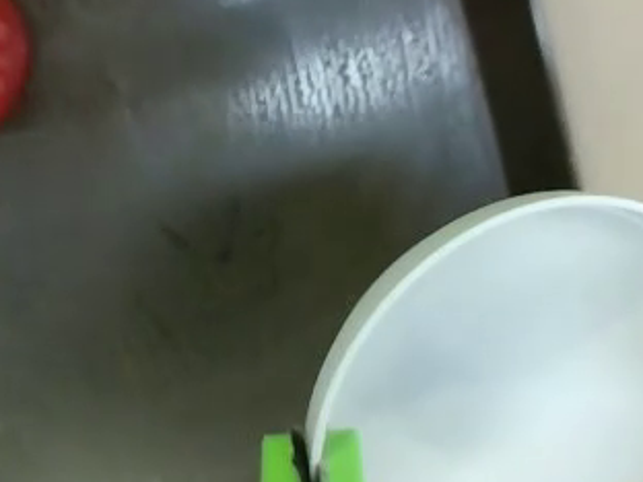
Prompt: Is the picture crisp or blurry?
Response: Rather blurry and soft

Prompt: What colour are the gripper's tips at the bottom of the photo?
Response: They are bright green.

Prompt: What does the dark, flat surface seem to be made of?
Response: Metal, by the look of it

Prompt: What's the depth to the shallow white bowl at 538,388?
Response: About 18.8 centimeters

